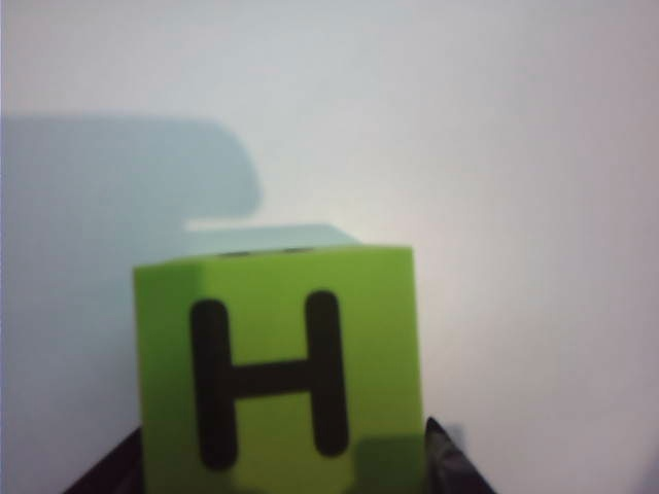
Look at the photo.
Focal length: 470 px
**Question:** please estimate depth for the spot at pixel column 70, row 41
(Unit: centimeters) Tell me briefly.
**Answer:** Maybe 12.5 centimetres.

**Question:** Estimate how far from the lens the spot at pixel column 280, row 190 is. (Unit: centimeters) Answer in a sentence.
**Answer:** The depth is 13.2 centimetres.

**Question:** Estimate how far from the lens the spot at pixel column 248, row 320 is. (Unit: centimeters) Tell me briefly.
**Answer:** Depth: 7.4 centimetres.

